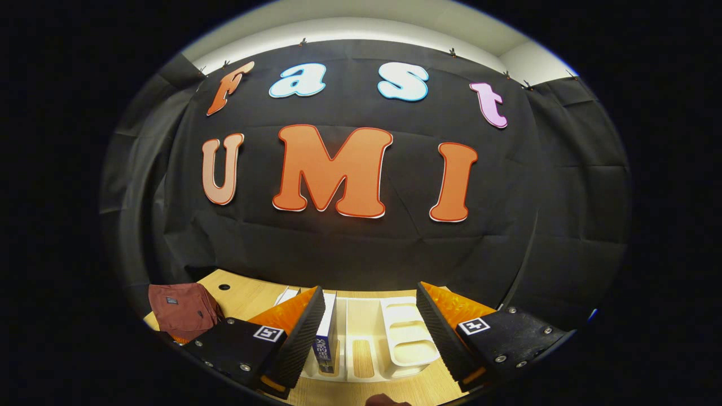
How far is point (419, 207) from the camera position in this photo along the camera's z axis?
54.5 centimetres

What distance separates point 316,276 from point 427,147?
651 millimetres

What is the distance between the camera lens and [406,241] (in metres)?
0.581

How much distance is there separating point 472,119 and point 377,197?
1.630 ft

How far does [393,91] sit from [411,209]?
0.464 metres

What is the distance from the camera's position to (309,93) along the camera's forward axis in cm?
49.5

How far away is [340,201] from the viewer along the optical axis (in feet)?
1.745

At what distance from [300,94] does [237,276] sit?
907 mm

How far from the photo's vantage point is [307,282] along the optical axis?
65.3 centimetres

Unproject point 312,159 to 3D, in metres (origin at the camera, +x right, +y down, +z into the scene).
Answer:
(-0.148, -0.164, 0.508)

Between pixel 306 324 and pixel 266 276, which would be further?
pixel 266 276

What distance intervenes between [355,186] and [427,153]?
253mm

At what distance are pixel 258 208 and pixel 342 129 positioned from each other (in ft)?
1.327

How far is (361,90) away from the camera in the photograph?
0.492 meters

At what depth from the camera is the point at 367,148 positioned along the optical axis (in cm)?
50.2

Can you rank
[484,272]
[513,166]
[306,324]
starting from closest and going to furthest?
[306,324] < [513,166] < [484,272]

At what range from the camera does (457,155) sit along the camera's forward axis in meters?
0.512

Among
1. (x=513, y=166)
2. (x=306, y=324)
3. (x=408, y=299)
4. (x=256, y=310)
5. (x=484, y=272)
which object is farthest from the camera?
(x=484, y=272)

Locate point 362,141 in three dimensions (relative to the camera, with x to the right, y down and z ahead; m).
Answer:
(0.000, -0.219, 0.499)

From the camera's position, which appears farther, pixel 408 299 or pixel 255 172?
pixel 255 172

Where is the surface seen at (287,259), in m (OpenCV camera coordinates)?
(-0.278, 0.216, 0.604)

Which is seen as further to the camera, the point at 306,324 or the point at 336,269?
the point at 336,269

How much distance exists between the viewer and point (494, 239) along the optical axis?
603mm
